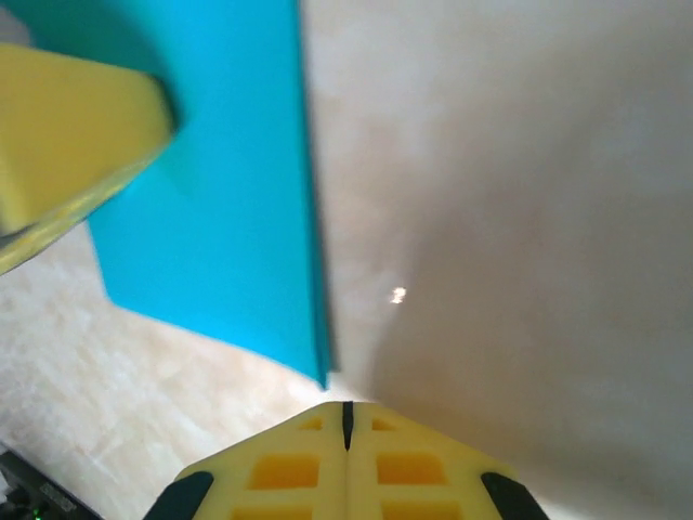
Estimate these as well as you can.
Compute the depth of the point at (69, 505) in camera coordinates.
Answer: about 292 millimeters
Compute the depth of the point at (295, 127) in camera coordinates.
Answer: about 85 millimeters
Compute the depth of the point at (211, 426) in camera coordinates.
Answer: about 149 millimeters
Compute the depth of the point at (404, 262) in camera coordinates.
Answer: about 83 millimeters
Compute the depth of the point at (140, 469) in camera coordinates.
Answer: about 203 millimeters
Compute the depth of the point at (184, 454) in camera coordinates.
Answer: about 170 millimeters
